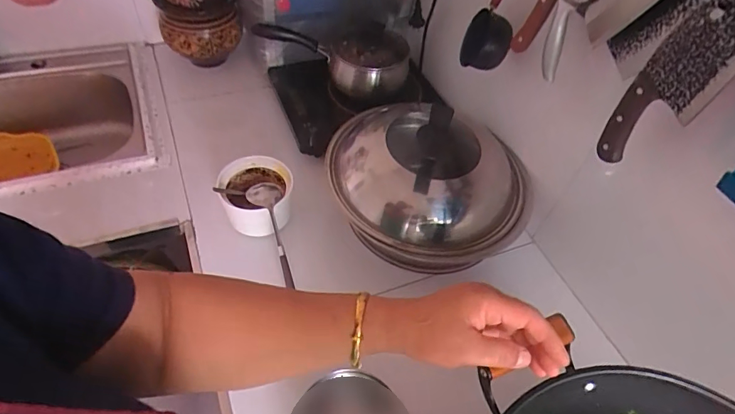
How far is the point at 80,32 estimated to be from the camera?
121.6 centimetres

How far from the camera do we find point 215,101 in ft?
3.852

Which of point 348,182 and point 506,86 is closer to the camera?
point 506,86

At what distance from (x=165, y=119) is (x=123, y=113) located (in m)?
0.146

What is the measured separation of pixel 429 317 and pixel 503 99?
0.512 meters

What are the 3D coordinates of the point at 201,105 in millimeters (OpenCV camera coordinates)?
(-438, -269, 1167)

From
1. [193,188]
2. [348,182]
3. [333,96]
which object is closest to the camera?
[348,182]

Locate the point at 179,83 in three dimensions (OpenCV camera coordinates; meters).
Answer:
(-0.492, -0.322, 1.154)

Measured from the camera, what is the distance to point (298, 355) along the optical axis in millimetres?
343

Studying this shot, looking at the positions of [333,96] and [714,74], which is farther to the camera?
[333,96]

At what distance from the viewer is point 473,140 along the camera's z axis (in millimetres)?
771

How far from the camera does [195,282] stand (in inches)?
14.23

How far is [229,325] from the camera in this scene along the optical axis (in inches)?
13.29

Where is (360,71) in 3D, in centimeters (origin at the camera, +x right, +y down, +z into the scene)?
(-1.4, -28.8, 93.8)

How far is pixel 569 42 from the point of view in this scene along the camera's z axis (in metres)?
0.594

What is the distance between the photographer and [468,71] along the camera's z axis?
2.439 feet

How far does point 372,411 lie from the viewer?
2.020 ft

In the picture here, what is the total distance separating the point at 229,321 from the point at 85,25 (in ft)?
4.023

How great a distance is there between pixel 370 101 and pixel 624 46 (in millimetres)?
565

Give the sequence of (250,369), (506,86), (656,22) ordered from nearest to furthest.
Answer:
(250,369), (656,22), (506,86)

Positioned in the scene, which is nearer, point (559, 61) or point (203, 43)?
point (559, 61)

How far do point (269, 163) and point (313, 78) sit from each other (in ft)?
0.961

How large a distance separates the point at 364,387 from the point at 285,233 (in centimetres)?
34.5
